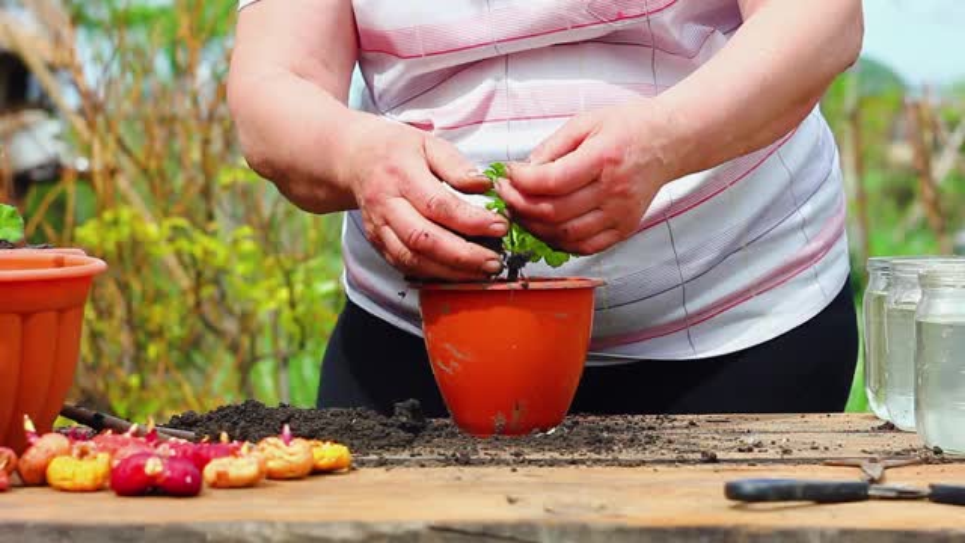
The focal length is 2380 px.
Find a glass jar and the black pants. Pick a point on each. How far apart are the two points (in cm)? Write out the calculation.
Glass jar: pixel (876, 334), depth ≈ 193.5 cm
Black pants: pixel (631, 385), depth ≈ 209.0 cm
Offset in the image plane ≈ 19.7 cm
Depth offset = 209.0 - 193.5 = 15.5 cm
Distance = sqrt(offset in the image plane^2 + depth offset^2) = sqrt(19.7^2 + 15.5^2) = 25.1 cm
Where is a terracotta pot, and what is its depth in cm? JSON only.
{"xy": [508, 350], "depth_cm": 181.1}
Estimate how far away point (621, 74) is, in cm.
201.7
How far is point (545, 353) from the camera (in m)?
1.82
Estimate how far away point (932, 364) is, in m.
1.76
